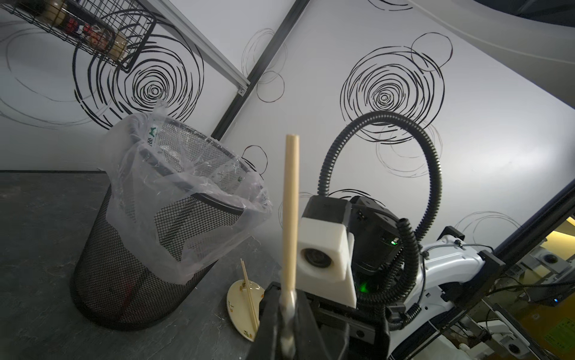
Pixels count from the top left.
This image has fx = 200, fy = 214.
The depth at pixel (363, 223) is twenty centimetres.
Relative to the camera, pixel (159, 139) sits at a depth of thirty-five centimetres.
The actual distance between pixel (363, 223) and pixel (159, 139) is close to thirty-five centimetres.
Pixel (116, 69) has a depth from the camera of forty-five centimetres.
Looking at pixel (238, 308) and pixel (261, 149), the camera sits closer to pixel (238, 308).
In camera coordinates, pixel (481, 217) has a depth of sixty-three centimetres.
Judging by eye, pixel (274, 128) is eighty-one centimetres from the camera.
